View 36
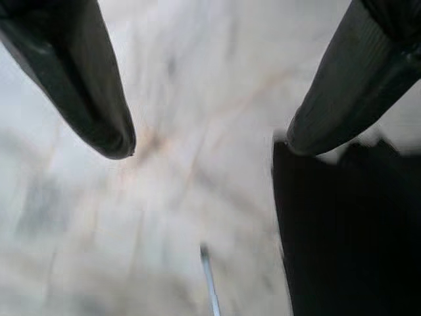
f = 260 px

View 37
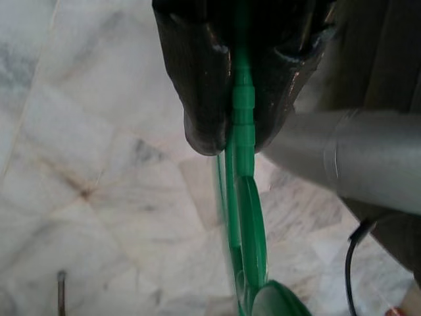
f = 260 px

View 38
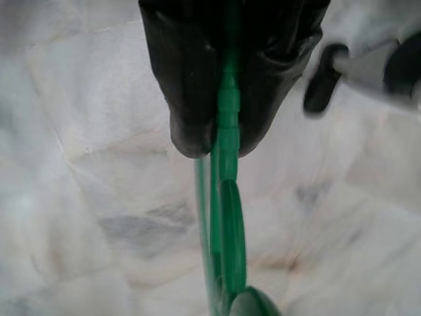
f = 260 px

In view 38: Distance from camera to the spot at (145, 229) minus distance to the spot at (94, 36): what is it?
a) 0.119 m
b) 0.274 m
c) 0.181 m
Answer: a)
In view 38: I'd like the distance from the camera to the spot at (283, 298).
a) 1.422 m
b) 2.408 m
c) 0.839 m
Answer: c)
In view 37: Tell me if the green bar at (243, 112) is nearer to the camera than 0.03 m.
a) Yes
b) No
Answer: b)
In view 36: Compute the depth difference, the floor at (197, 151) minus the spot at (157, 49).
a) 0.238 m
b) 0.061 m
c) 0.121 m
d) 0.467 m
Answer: c)
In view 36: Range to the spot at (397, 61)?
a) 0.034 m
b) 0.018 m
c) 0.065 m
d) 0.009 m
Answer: c)
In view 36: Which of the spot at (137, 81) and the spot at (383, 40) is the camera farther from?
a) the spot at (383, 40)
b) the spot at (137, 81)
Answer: b)
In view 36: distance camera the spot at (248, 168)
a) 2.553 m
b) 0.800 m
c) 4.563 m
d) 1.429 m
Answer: b)
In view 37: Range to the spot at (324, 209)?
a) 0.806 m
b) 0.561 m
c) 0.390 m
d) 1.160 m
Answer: d)
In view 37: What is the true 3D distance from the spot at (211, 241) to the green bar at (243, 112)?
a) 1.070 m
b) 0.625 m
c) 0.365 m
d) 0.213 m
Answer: a)
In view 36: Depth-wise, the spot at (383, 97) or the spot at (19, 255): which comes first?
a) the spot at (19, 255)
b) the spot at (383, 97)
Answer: b)
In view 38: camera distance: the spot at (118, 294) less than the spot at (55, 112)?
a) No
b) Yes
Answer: a)
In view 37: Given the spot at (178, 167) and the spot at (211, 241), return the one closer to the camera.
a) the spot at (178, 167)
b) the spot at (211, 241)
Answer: a)
